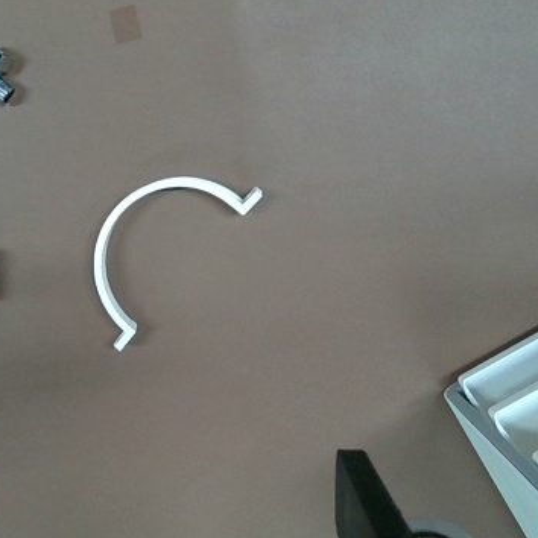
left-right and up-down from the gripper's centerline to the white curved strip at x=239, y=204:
1.7 in to the right, 2.5 in up
